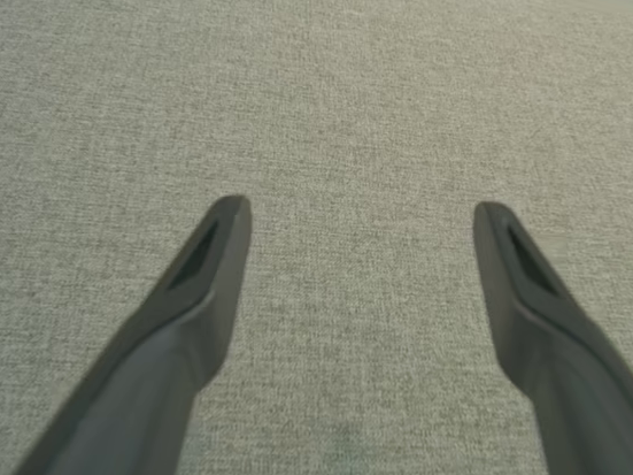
**Guess how far the spot at (152, 377) is from the lens.**
Approximately 3.0 inches

**Can you see whether the spot at (154, 320) or the spot at (134, 150) is farther from the camera?**
The spot at (134, 150)

**The spot at (171, 341) is how far from the camera?**
Approximately 3.2 inches

**Tell me if the spot at (525, 353) is nearer to the camera than 6 inches.**
Yes

**Tell me if the spot at (589, 101) is farther away than the spot at (144, 84).**
Yes

**How much distance lies between the spot at (171, 341) and the spot at (144, 84), point to point?**
Approximately 6.7 inches

